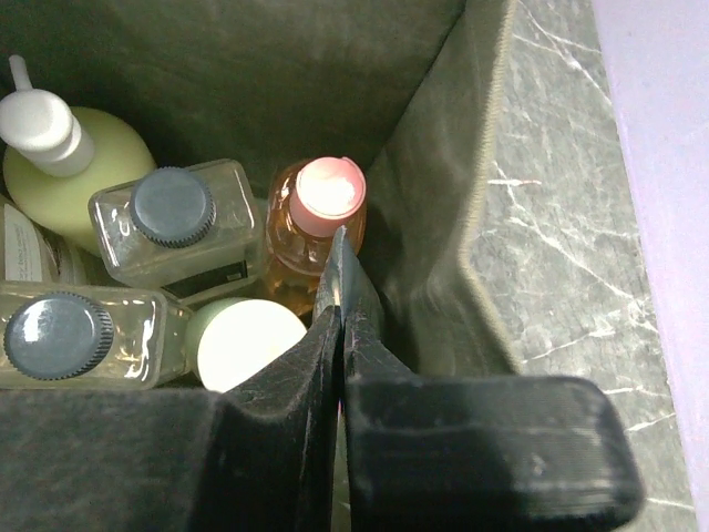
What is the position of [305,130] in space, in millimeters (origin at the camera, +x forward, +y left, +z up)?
(268, 36, 82)

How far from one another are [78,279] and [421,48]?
257 millimetres

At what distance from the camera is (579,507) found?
29mm

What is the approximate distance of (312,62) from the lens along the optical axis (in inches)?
8.14

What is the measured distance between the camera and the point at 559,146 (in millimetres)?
477

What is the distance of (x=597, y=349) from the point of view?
442 mm

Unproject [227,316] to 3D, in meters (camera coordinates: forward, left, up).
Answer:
(0.188, 0.058, -0.023)

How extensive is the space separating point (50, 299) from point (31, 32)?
13.0 centimetres

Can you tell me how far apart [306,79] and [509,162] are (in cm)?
29.9

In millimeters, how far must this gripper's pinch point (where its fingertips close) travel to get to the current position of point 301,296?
103

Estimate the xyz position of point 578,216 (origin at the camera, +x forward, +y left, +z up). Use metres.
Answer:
(0.466, -0.232, 0.050)

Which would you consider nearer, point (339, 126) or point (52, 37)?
point (52, 37)

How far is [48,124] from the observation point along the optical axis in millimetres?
196

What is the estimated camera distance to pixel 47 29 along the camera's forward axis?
20.1cm

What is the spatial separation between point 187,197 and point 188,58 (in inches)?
2.88

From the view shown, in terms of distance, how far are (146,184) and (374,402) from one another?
184 millimetres

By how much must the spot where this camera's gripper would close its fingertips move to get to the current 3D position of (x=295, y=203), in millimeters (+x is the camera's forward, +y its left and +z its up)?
(40, 26, 43)

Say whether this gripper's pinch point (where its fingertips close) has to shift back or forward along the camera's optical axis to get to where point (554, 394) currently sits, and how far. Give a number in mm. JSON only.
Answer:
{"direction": "back", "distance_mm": 115}

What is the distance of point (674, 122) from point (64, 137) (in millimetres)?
525

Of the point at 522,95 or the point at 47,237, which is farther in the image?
the point at 522,95

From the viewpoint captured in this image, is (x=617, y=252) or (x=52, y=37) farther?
(x=617, y=252)

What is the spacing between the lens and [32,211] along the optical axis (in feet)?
0.78

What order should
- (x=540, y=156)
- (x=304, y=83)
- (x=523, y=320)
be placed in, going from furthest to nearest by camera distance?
(x=540, y=156) → (x=523, y=320) → (x=304, y=83)

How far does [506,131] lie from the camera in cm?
46.4

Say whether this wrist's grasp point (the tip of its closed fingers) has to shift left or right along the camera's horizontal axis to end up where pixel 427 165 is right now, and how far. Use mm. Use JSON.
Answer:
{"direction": "right", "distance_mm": 32}

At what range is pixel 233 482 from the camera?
3.0cm

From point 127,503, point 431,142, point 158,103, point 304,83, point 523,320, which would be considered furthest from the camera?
point 523,320
